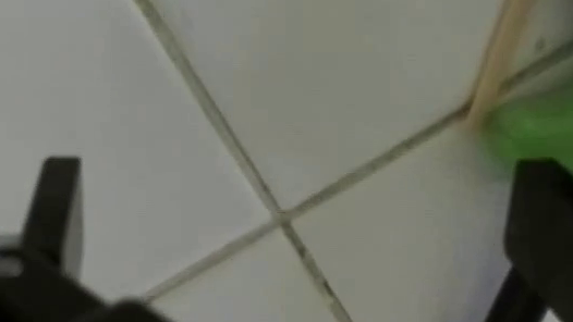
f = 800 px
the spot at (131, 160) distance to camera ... 7.2 in.
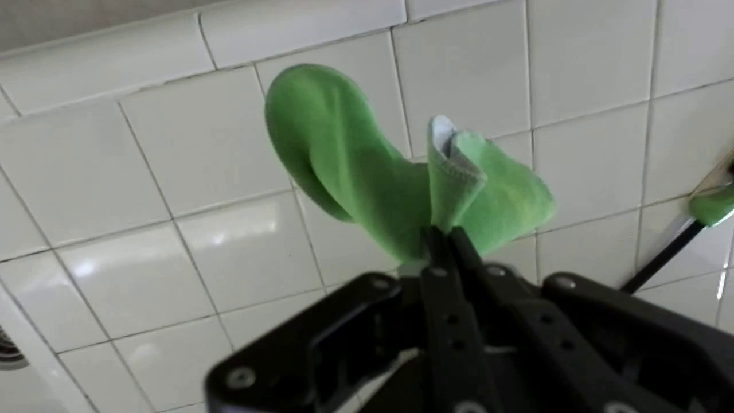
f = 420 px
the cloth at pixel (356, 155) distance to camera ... 7.0 in.
